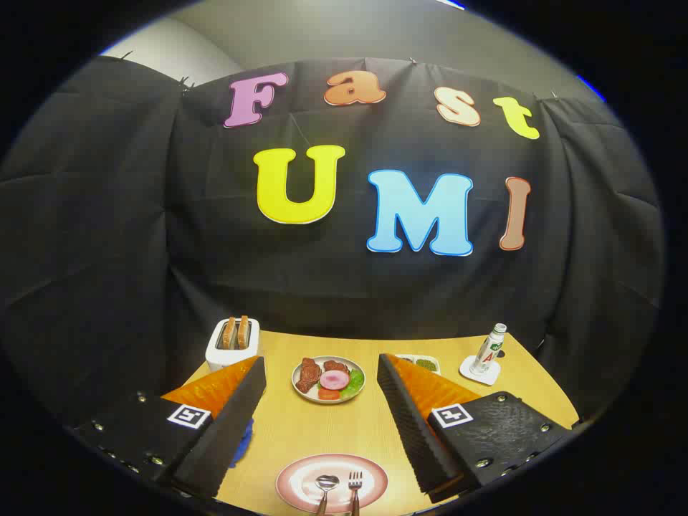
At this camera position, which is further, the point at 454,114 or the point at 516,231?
the point at 516,231

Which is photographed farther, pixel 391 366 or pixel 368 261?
pixel 368 261

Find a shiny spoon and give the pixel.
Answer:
(326, 486)

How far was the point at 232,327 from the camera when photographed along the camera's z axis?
44.8 cm

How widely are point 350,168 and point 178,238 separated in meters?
0.660

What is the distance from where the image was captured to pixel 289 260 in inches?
28.74

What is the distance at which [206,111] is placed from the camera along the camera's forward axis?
0.609 m

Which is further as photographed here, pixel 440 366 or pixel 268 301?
pixel 268 301

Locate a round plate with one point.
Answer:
(299, 481)

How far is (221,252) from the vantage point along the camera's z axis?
0.720 m

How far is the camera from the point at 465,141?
0.637 meters

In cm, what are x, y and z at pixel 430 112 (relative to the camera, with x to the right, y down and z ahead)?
(30.6, -57.0, 61.8)

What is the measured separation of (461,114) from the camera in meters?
0.612

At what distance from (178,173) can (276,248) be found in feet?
1.700

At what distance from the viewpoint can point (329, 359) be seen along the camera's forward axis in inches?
24.73

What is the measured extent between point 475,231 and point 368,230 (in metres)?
0.377

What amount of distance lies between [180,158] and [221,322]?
2.309 ft

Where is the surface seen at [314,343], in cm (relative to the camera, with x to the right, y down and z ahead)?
(-9.7, 33.8, 75.5)

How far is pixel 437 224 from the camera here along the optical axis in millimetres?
709
